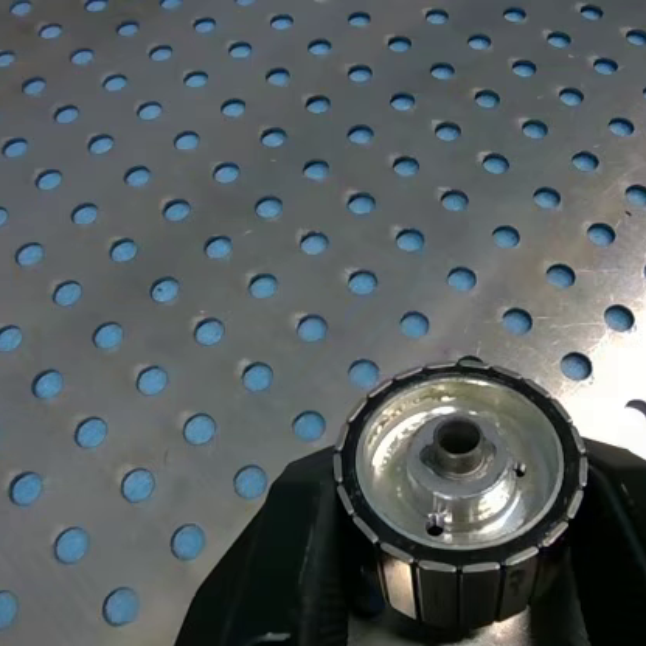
Side to side, the width of the metal roller at pixel (460, 505) is about 36 millimetres.
The estimated depth of the metal roller at pixel (460, 505) from the camera is 88 millimetres.
